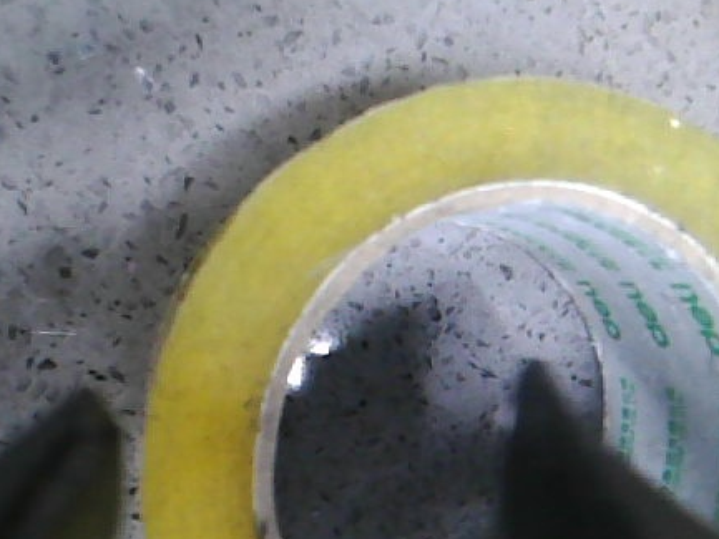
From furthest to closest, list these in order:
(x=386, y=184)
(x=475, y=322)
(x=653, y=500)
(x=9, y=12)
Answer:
(x=475, y=322) > (x=9, y=12) > (x=386, y=184) > (x=653, y=500)

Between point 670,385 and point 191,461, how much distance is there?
0.086 meters

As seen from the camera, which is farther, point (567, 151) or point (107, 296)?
point (107, 296)

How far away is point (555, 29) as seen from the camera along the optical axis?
6.63 inches

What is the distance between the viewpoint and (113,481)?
10.9cm

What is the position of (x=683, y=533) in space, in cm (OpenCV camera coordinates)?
(3.2, 2.6, 8.2)

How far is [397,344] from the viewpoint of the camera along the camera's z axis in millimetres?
160

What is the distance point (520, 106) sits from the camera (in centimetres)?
11.5

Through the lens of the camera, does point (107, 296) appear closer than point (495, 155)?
No

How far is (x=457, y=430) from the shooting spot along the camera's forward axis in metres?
0.163

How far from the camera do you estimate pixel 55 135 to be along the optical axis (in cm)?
14.6

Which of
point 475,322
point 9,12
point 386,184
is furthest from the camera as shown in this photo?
point 475,322

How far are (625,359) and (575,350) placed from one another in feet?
0.040

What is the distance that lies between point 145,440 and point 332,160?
4.4 centimetres

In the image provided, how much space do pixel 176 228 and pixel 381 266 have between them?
4.0cm

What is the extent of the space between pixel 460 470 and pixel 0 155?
0.345 feet

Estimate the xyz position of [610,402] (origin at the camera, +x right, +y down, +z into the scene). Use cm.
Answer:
(5.1, 2.7, 16.8)

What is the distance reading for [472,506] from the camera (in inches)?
6.45

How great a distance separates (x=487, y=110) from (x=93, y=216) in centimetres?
7.5

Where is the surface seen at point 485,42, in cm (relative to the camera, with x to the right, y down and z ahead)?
(2.5, -4.6, 16.5)

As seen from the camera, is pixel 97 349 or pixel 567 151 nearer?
pixel 567 151

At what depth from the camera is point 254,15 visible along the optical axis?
154 mm

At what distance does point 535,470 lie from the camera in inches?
4.20
